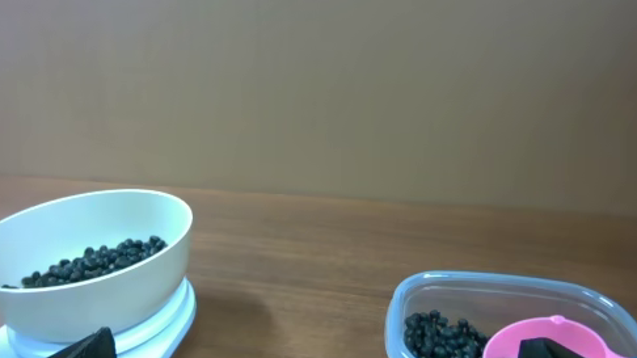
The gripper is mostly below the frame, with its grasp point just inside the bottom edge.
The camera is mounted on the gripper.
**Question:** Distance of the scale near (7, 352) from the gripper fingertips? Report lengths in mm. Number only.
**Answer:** 344

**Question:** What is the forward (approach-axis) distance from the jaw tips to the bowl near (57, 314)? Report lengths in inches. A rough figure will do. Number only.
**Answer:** 6

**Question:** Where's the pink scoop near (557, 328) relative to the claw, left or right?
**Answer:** right

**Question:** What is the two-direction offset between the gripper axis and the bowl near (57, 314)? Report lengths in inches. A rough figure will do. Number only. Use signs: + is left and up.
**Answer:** 7, -4

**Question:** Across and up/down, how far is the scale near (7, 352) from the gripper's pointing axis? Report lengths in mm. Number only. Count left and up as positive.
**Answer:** 244, -169

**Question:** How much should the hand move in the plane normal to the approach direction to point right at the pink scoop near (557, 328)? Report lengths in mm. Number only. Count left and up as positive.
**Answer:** -158, -126

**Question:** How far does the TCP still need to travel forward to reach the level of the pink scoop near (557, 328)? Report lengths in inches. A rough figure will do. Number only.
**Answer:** 6

